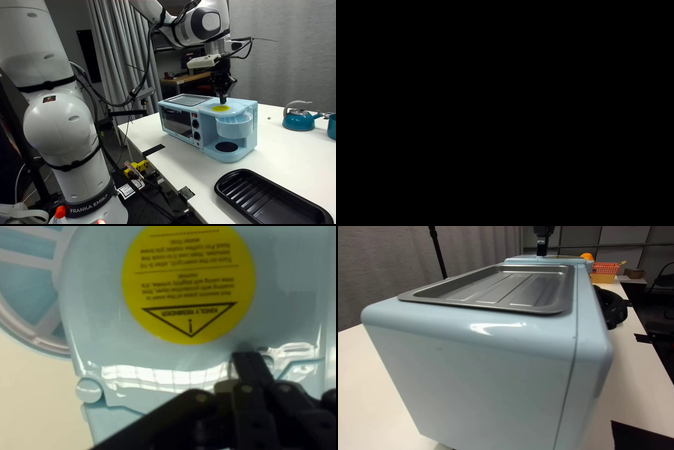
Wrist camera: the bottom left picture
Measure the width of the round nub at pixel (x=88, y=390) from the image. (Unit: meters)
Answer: ~0.016 m
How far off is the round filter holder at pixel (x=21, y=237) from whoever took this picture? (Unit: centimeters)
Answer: ~18.9 cm
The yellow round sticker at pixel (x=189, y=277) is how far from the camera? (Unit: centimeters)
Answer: ~16.8 cm
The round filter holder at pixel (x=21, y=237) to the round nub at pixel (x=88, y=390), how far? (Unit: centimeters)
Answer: ~9.7 cm
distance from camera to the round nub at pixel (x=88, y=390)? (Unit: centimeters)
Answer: ~19.7 cm
